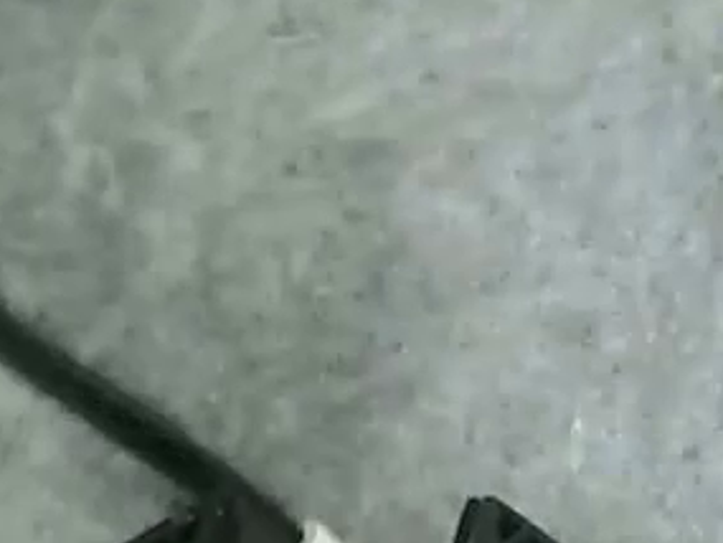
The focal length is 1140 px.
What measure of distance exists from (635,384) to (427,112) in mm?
52

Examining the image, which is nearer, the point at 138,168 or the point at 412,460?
the point at 138,168

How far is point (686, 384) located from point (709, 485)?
0.74 inches

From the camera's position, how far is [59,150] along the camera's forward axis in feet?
0.359

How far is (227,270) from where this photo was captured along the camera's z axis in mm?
121

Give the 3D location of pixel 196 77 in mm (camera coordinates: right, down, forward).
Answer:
(-16, -19, 114)

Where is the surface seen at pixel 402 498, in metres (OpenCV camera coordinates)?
(0.005, 0.028, 0.141)

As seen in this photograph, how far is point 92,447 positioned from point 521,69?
2.50 inches

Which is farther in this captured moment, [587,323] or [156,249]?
[587,323]

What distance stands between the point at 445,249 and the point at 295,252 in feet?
0.063

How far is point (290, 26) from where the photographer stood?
0.117 m

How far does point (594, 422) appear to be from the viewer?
15.3 cm

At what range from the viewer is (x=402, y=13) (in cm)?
12.2

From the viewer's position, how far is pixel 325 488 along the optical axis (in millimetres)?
135

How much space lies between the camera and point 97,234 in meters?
0.113

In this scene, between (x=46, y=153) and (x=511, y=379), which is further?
(x=511, y=379)

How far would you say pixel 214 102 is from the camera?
0.378 ft

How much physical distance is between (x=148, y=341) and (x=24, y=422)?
0.015m

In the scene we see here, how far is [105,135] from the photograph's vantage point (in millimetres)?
111

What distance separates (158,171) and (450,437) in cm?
5.2

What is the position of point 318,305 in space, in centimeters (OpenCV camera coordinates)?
(-0.5, 0.4, 12.7)
